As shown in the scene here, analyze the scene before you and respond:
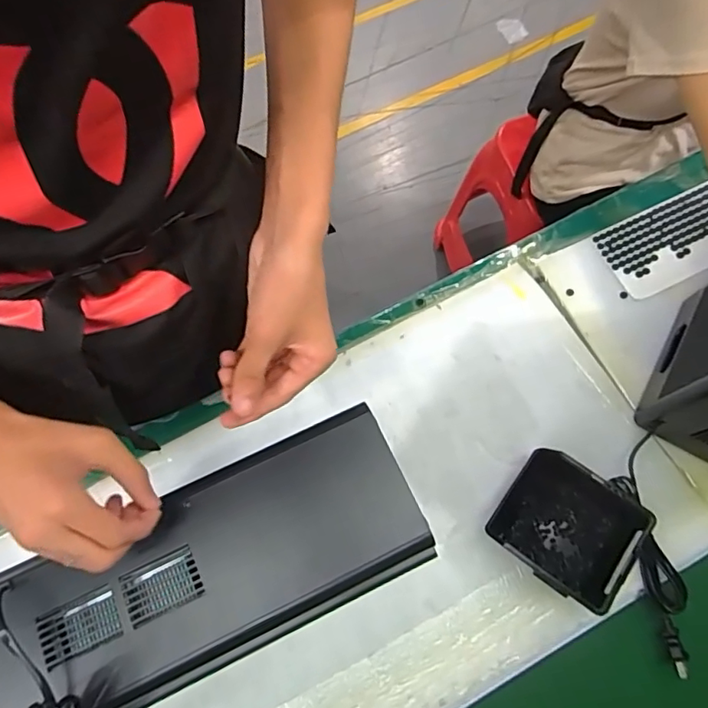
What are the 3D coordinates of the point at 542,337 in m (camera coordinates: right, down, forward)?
(0.243, -0.021, 0.689)

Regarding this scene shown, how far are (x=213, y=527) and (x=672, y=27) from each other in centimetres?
71.5

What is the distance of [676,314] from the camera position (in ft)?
2.28

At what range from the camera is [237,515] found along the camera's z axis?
446mm

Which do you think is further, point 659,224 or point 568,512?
point 659,224

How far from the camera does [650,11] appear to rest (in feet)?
2.06

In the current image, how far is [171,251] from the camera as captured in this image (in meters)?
0.35

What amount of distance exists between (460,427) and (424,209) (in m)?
1.33

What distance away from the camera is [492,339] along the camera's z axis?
687 millimetres

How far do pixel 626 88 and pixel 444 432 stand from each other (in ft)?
1.91

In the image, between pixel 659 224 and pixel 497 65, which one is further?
pixel 497 65

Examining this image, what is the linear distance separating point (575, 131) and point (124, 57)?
0.82 metres

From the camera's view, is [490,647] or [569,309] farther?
[569,309]

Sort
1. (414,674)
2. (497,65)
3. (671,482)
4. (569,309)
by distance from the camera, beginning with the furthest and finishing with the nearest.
(497,65)
(569,309)
(671,482)
(414,674)

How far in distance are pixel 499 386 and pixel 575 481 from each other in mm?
140

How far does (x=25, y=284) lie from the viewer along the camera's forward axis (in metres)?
0.32

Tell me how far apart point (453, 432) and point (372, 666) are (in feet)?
0.89

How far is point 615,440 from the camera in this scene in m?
0.64

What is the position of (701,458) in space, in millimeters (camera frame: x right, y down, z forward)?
(405, 122, 624)

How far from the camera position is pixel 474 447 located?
2.127ft

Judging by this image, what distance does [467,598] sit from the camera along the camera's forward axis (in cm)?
58.9

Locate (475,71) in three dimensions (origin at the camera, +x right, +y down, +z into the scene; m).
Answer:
(0.411, -0.956, 1.813)

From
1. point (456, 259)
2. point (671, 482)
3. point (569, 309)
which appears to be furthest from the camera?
point (456, 259)
